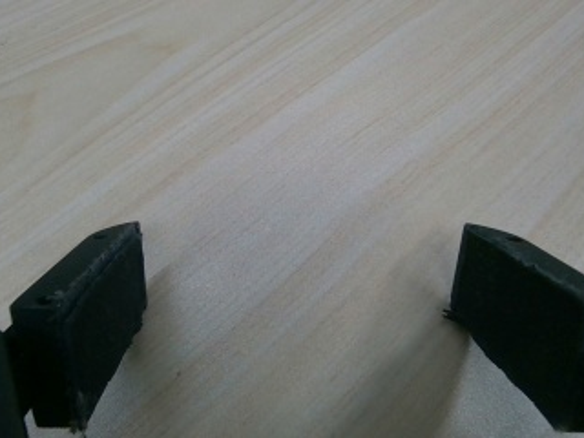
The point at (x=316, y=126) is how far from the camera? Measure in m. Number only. 0.138
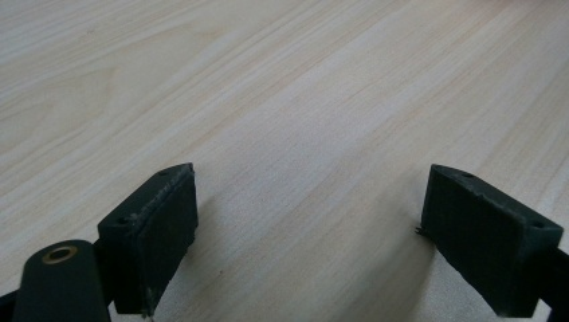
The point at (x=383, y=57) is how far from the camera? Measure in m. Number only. 0.148
